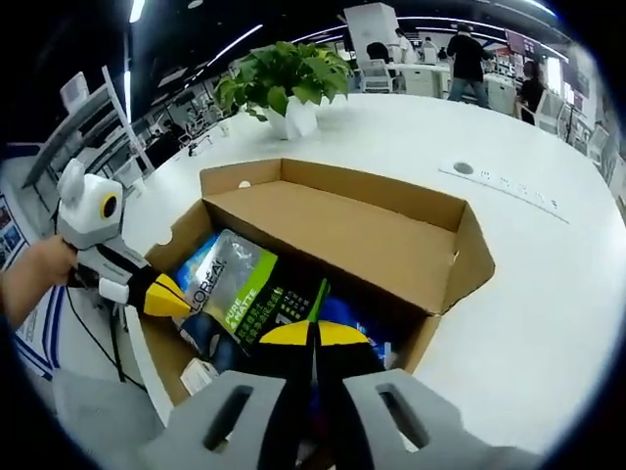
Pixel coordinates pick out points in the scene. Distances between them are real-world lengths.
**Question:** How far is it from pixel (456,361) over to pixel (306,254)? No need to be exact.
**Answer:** approx. 17 centimetres

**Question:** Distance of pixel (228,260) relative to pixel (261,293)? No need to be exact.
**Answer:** approx. 5 centimetres

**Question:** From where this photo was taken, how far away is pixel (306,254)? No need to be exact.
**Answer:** approx. 14 centimetres

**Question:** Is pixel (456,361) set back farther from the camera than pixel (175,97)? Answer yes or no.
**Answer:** no

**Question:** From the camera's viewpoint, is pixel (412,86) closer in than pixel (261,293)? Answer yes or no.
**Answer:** no

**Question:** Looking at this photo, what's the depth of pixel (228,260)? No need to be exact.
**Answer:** approx. 18 centimetres

